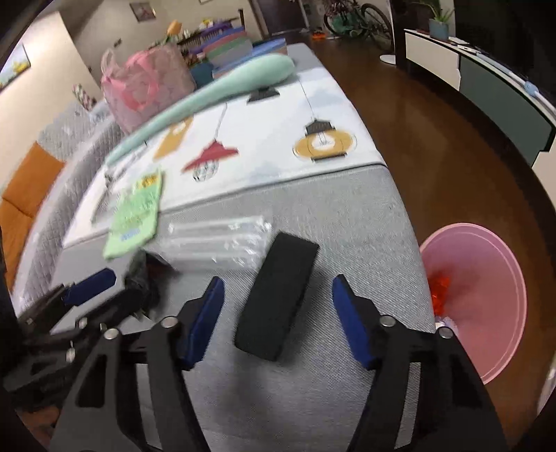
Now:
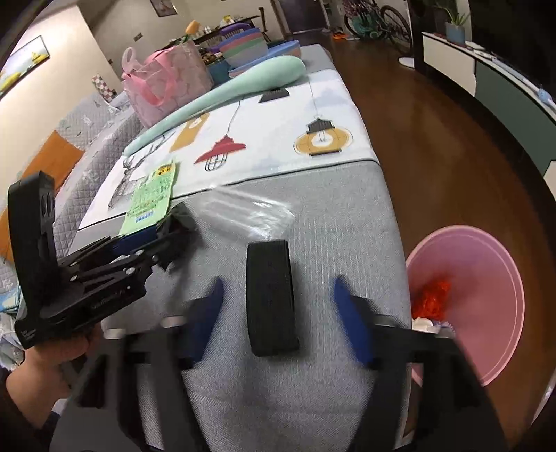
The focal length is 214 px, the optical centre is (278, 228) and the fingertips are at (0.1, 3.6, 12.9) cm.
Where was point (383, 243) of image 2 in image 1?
[400, 252]
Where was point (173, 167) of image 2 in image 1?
[158, 177]
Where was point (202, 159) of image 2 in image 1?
[191, 168]
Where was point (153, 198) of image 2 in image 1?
[138, 214]
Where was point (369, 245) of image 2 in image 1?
[389, 257]
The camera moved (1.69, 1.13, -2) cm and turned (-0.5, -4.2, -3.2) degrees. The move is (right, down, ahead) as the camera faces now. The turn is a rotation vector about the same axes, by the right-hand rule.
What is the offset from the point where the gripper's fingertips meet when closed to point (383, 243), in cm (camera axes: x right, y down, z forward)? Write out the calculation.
Same point in image 1: (400, 252)
Lens distortion: too large to triangulate
Depth ≈ 13.8 cm
Right of the camera ≈ 7.4 cm
Down from the camera ≈ 1.0 cm
From the fingertips = (right, down, depth) - fingertips = (7.4, 1.0, 13.8) - (0.1, 3.6, 12.9) = (7.3, -2.6, 0.9) cm
Between the fingers? no
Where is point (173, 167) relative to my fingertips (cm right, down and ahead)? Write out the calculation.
Same point in image 1: (158, 177)
Lens distortion: too large to triangulate
Depth ≈ 27.5 cm
Right of the camera ≈ -15.2 cm
Down from the camera ≈ -8.9 cm
From the fingertips = (right, down, depth) - fingertips = (-15.2, -8.9, 27.5) - (0.1, 3.6, 12.9) = (-15.3, -12.5, 14.6) cm
Between the fingers? no
